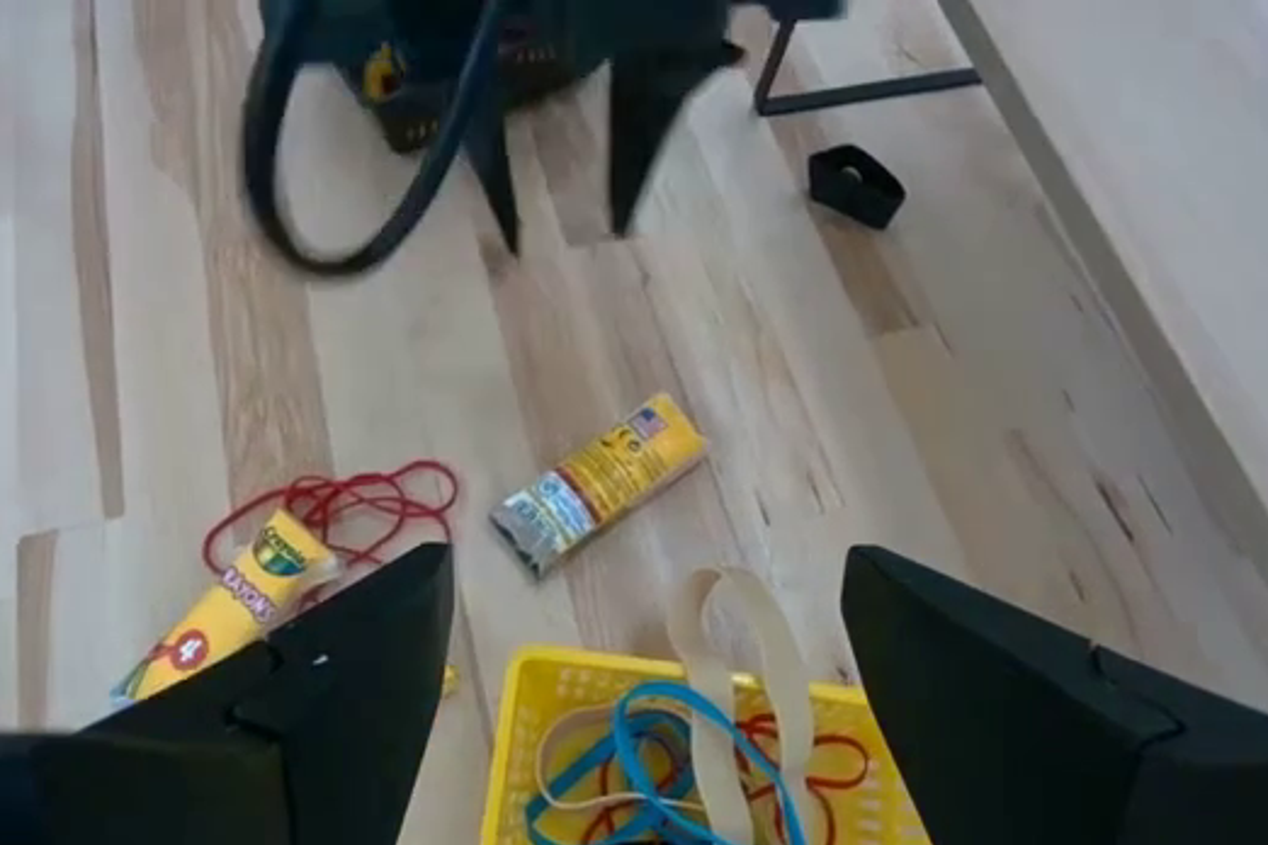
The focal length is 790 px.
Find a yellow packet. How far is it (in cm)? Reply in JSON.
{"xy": [649, 450], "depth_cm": 33.9}
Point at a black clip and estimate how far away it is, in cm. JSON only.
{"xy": [853, 183], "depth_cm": 40.7}
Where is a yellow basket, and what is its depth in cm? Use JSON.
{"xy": [562, 678], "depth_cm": 28.2}
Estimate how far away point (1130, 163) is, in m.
0.250
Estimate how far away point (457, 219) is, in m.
0.405
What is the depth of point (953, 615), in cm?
8.1
